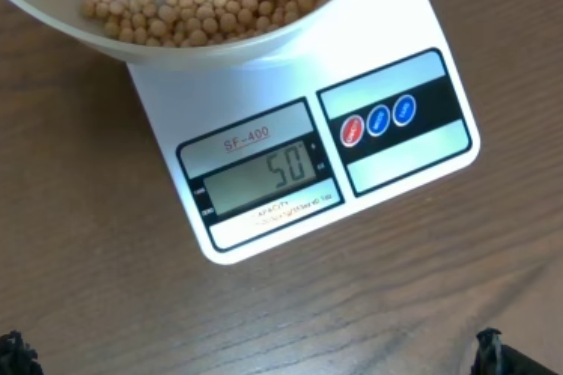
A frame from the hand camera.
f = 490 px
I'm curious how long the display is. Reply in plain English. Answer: Best guess, 5.1 cm.
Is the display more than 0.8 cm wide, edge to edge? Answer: yes
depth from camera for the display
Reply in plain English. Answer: I'd estimate 23.9 cm.
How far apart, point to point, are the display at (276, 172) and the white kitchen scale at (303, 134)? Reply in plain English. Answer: Roughly 2.3 cm.
